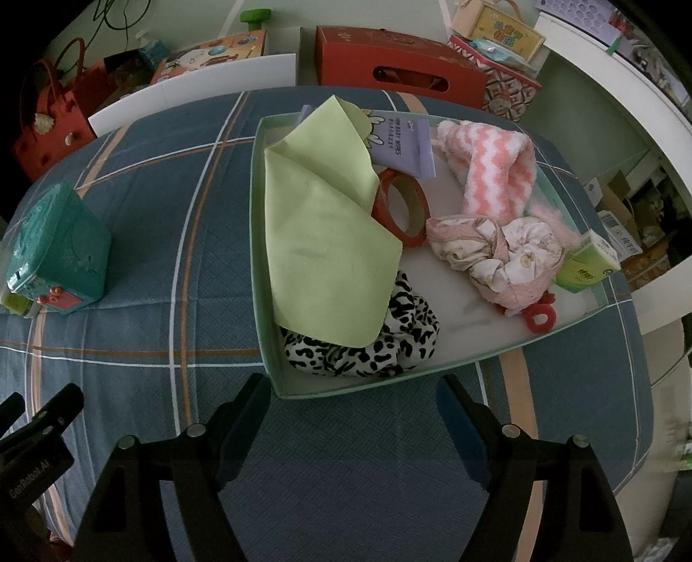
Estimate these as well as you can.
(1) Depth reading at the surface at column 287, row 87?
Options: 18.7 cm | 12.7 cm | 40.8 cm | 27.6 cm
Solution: 27.6 cm
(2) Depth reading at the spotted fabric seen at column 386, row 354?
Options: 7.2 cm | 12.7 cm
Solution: 12.7 cm
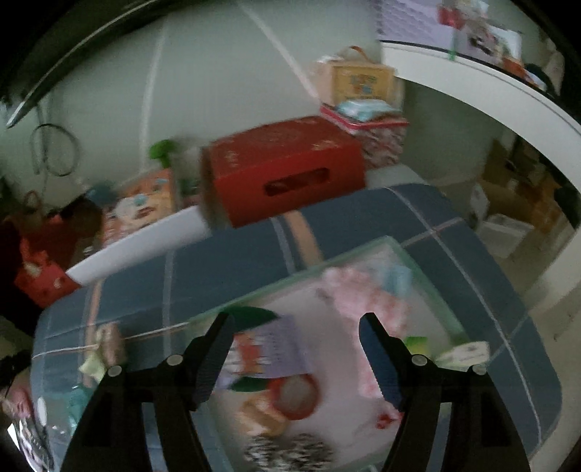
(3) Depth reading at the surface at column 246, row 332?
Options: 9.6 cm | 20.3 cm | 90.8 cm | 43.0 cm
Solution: 20.3 cm
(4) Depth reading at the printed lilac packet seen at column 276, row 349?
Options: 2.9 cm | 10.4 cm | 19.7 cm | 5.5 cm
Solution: 19.7 cm
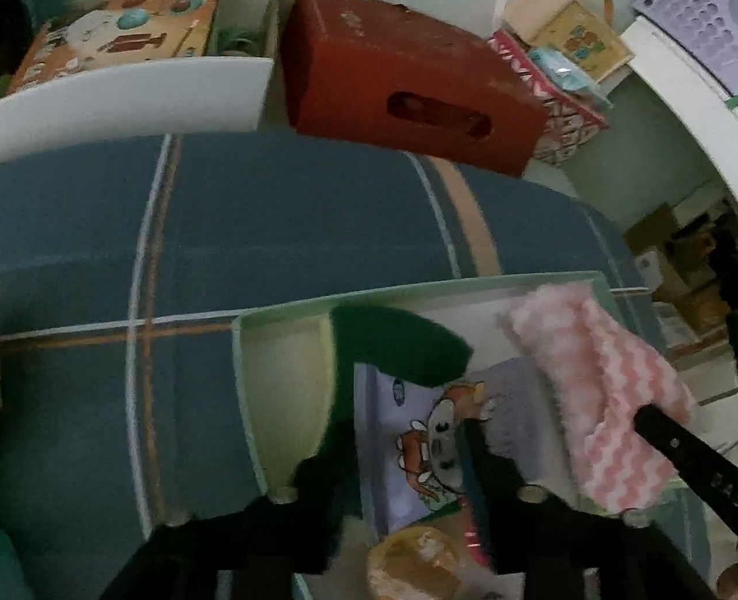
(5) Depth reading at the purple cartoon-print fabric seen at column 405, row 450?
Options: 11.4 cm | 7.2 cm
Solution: 11.4 cm
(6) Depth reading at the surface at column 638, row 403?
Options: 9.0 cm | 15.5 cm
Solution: 15.5 cm
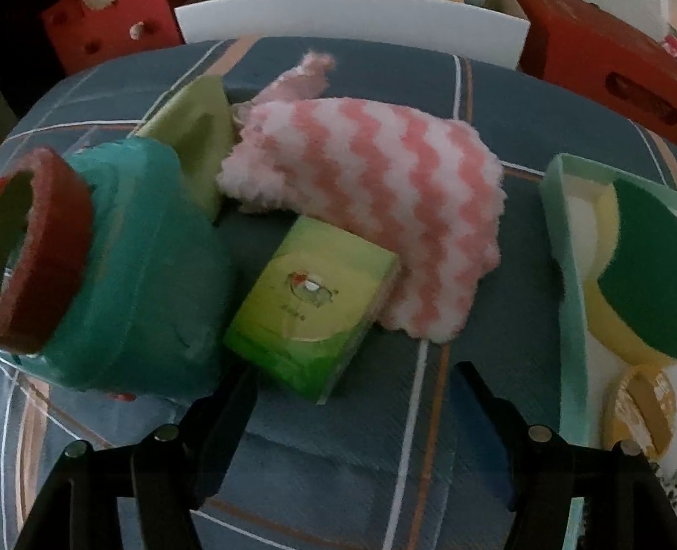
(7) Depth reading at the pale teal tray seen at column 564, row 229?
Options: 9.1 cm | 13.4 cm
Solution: 13.4 cm
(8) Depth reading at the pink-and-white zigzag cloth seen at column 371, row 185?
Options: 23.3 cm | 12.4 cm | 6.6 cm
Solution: 12.4 cm
